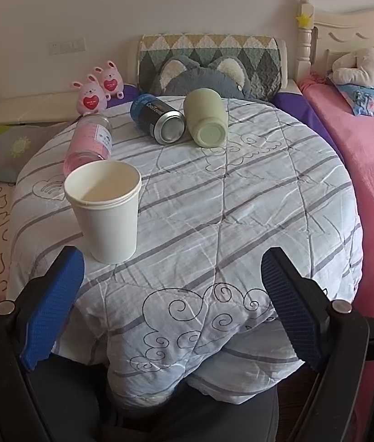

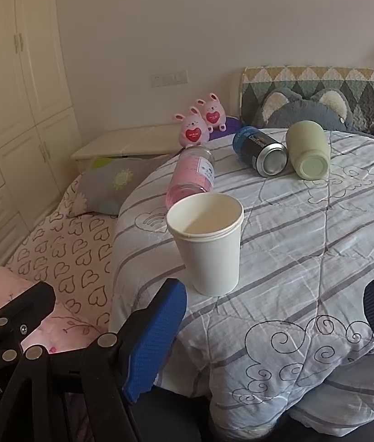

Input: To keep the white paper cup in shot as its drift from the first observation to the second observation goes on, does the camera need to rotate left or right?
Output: right
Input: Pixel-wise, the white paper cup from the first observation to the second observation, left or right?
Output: right
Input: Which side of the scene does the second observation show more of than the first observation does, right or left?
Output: left
